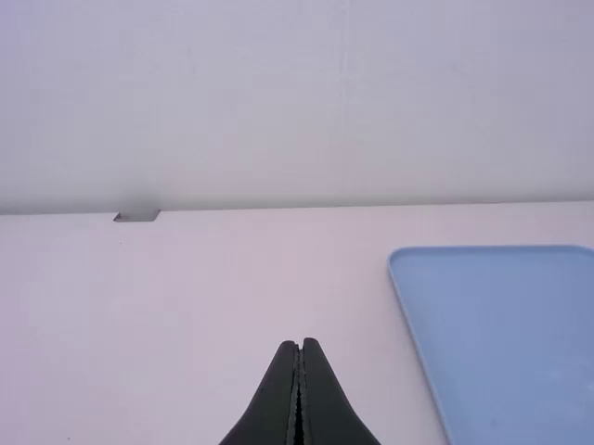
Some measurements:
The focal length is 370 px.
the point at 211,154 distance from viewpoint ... 553 mm.
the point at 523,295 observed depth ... 390 mm.
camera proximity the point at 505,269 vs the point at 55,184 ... The point at 505,269.
